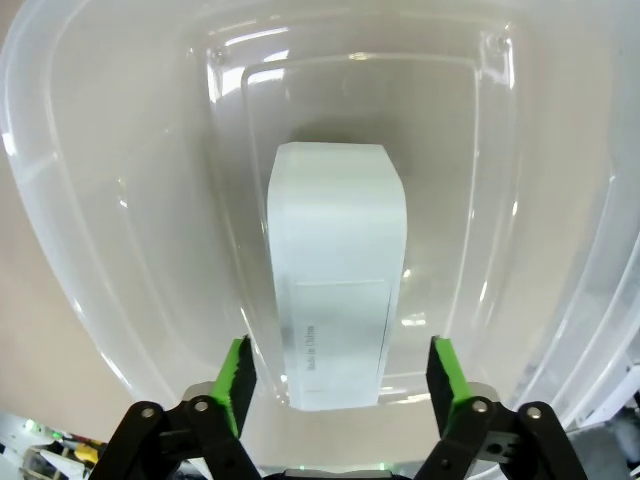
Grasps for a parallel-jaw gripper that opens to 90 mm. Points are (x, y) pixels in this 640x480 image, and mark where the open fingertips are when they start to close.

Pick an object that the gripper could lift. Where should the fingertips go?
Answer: [[261, 287], [406, 286]]

